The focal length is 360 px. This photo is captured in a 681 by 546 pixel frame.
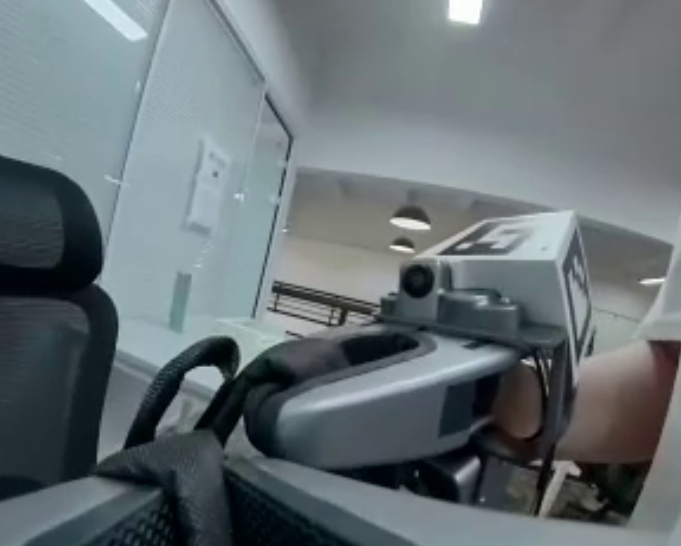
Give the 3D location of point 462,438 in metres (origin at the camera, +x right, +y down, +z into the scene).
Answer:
(0.049, 0.061, 0.133)

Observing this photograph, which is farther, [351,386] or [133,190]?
[133,190]

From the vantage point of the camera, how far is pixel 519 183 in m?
2.93

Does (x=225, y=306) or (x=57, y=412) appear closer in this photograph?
(x=57, y=412)

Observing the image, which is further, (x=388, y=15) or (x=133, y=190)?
(x=388, y=15)

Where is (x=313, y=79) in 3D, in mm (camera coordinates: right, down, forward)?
(-163, -1773, 3122)

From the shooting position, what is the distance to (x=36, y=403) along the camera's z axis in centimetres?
33.8

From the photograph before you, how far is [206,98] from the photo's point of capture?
1543mm

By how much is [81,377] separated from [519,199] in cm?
317.9

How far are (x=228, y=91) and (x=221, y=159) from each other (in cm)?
37.7

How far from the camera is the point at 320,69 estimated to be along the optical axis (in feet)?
10.27

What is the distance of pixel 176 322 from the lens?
1.29 metres

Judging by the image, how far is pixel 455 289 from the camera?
0.645 feet

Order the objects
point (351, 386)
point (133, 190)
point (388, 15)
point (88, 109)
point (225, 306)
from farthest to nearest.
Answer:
point (388, 15) > point (225, 306) > point (133, 190) > point (88, 109) > point (351, 386)

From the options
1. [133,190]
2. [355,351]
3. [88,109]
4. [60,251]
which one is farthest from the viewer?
[133,190]

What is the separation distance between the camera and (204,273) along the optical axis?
1870mm

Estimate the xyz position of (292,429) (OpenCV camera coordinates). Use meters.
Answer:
(-0.012, 0.046, 0.101)

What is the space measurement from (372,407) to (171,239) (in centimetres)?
155.9

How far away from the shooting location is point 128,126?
1.07 m

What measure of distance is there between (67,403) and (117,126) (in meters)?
1.02

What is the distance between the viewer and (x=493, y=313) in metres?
0.17

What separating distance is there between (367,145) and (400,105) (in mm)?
464

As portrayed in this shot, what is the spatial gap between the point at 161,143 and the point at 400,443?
1476mm
